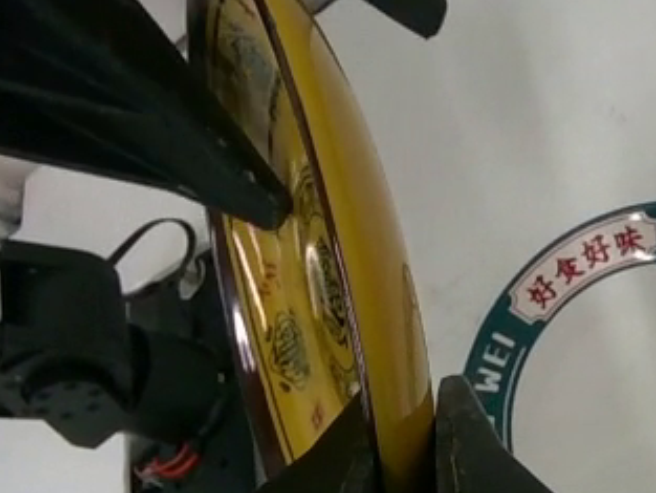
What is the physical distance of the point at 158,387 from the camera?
0.468 meters

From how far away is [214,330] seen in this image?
53.2cm

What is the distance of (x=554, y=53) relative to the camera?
428mm

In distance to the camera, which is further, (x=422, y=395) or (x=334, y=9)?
(x=334, y=9)

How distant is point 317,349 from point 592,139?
250 millimetres

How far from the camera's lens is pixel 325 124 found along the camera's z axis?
12.3 cm

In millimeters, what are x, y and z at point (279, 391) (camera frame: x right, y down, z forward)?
(-12, 37, 214)

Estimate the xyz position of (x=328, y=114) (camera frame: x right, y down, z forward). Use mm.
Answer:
(0, -19, 124)

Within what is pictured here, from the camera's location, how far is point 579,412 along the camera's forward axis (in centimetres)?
34.2

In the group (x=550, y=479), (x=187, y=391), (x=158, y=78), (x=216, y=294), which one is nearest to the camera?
(x=158, y=78)

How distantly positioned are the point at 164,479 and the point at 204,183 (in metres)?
0.362

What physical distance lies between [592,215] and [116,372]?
24.7cm

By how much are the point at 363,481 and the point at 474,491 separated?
13 mm

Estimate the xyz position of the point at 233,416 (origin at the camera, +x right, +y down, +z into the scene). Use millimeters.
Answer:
(-54, 100, 495)

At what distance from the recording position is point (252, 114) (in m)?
0.196

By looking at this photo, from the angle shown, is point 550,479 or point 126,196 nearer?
point 550,479

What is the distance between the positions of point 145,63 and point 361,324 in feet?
0.294

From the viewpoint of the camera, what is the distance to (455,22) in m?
0.487

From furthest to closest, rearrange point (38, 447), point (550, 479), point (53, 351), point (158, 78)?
point (38, 447), point (53, 351), point (550, 479), point (158, 78)

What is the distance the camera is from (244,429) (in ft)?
1.592

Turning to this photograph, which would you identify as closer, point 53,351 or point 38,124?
point 38,124

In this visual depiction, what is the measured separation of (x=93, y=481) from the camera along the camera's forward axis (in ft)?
1.867

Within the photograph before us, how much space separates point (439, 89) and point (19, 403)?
0.905 ft
